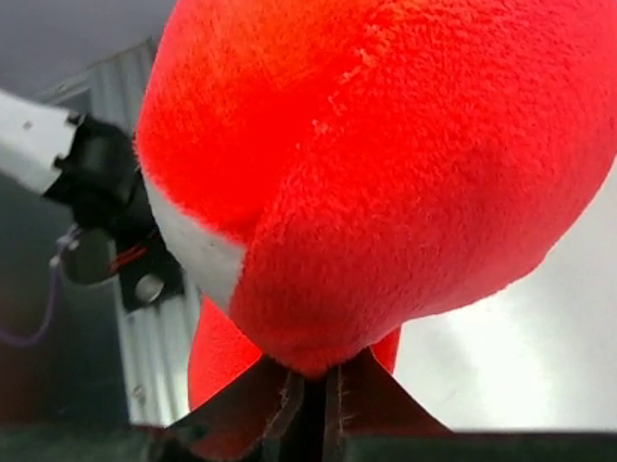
Operator: From the viewpoint of this shot, is the surface at (213, 82) under 6.4 cm away?
Robot: No
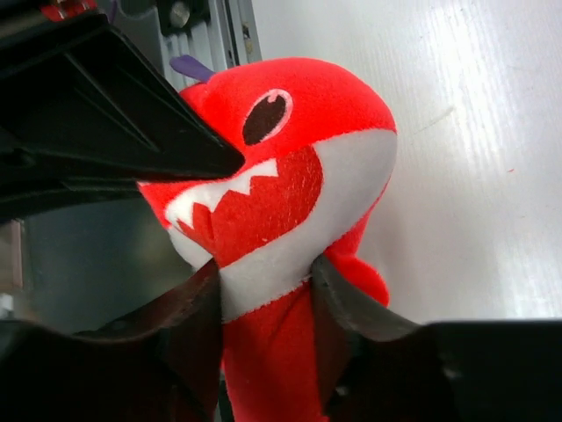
Operator: From the viewpoint of this shot, is the surface at (543, 144) under 40 cm away?
Robot: Yes
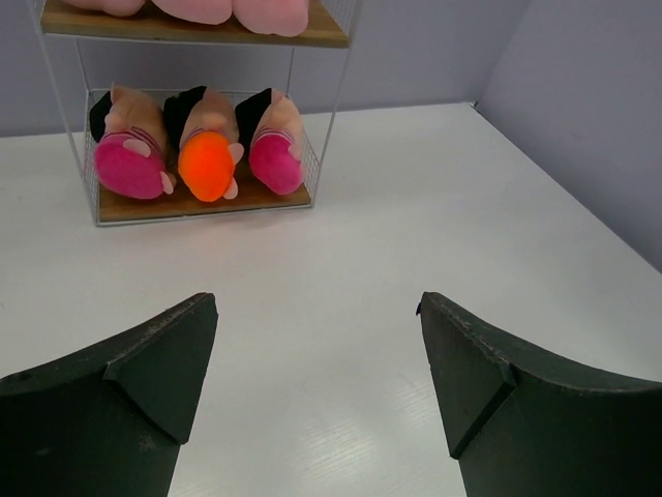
Operator: From the viewpoint of this shot, is the surface at (65, 148) under 25 cm away?
Robot: No
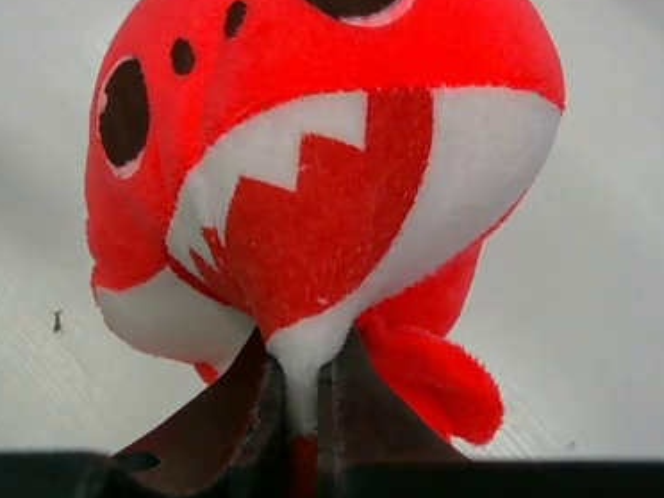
Operator: From the viewpoint of this shot, is the surface at (516, 134) under 6 cm away?
Robot: No
